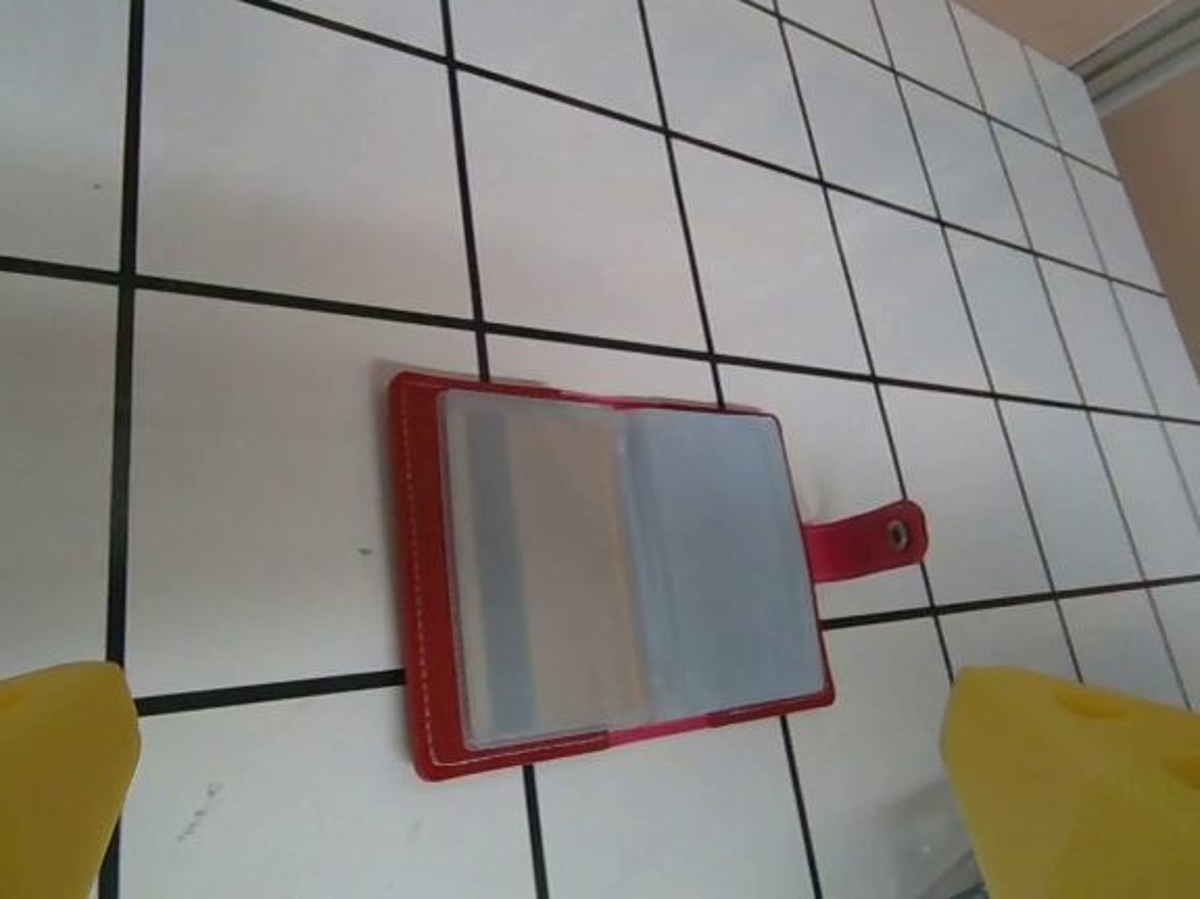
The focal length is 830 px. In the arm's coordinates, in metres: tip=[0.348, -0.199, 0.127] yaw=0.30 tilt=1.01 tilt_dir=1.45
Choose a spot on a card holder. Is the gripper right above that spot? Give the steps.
Card holder: pixel (606, 589)
Where the gripper would land: (247, 736)
Gap right in the image: about 0.094 m
Gap up in the image: about 0.042 m
Image right, in the arm's axes = (cos(yaw), sin(yaw)) = (cos(0.30), sin(0.30)) = (0.955, 0.296)
Image up, in the arm's axes = (-sin(yaw), cos(yaw)) = (-0.296, 0.955)
Move = gap right * image right + gap up * image up = 0.094 * (0.955, 0.296) + 0.042 * (-0.296, 0.955) = (0.077, 0.068) m
New position = tip + move = (0.348, -0.199) + (0.077, 0.068) = (0.425, -0.131) m
Distance to move = sqrt(0.077^2 + 0.068^2) = 0.103 m
Lined up (within 0.02 m)? 0.103 >= 0.02, so no
